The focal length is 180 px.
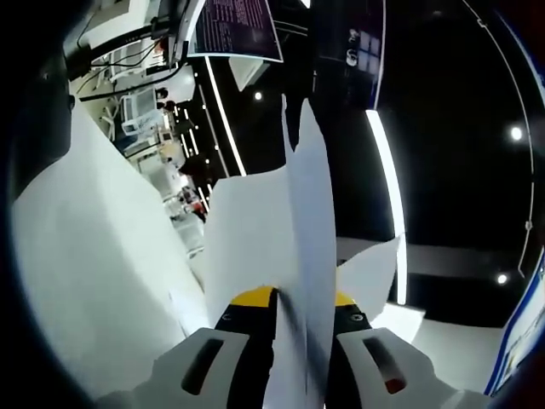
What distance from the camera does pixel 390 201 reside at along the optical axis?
5.422ft

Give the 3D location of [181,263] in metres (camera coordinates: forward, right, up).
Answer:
(0.514, -0.360, -0.202)

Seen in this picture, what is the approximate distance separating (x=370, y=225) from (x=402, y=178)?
0.88 m

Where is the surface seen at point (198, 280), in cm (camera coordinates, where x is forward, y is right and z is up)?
(68.6, -39.7, -34.2)

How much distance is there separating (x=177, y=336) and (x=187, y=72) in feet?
21.45

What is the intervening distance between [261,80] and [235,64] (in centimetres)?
62.4

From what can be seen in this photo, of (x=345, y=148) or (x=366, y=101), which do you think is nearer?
(x=366, y=101)

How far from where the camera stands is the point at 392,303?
2.40 m

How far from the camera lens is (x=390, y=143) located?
4.830ft

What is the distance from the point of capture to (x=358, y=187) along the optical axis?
2359 millimetres

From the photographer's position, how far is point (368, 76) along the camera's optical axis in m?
0.50

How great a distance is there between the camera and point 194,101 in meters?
4.98

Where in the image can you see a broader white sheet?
(243, 230)

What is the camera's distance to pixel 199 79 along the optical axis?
13.580 feet

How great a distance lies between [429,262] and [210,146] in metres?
6.19

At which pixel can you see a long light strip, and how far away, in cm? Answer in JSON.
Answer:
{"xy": [392, 188], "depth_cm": 158.1}

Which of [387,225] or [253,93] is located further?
[253,93]

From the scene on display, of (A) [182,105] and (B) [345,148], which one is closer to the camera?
(B) [345,148]

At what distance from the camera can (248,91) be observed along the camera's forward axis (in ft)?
9.85
